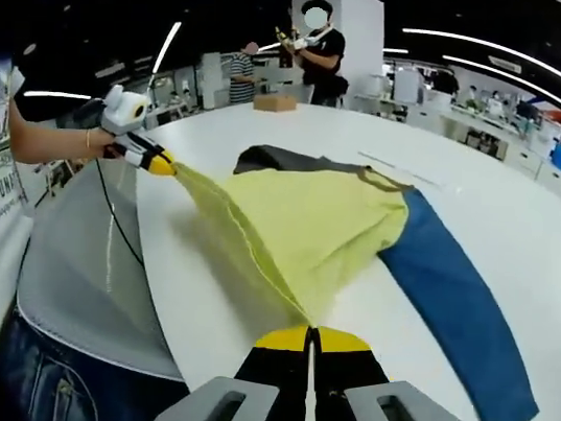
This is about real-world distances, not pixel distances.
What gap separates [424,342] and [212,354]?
21.6 centimetres

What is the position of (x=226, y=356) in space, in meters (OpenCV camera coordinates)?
(-0.058, 0.140, 0.178)

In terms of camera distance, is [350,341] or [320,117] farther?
[320,117]

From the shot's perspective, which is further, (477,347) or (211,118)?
(211,118)

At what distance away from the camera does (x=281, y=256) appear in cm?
27.6

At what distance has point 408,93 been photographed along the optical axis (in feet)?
6.09

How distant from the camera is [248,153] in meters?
0.55

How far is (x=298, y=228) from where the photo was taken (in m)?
0.32

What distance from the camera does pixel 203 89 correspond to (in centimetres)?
463.4

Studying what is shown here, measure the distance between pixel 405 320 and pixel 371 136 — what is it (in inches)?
27.45

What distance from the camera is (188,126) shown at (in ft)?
3.78

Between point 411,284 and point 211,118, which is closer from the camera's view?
point 411,284

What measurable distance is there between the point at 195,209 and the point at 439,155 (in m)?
0.73

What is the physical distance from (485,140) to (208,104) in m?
6.16

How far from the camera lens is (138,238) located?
1.199ft

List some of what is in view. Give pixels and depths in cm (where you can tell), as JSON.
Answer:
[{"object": "small box", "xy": [276, 102], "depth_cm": 120.7}, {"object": "grey chair", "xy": [89, 267]}, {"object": "person", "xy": [324, 52], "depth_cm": 126.5}]

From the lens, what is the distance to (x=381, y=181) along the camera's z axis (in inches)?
16.23

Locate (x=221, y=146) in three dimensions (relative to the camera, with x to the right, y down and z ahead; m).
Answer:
(-0.201, -0.215, 0.711)
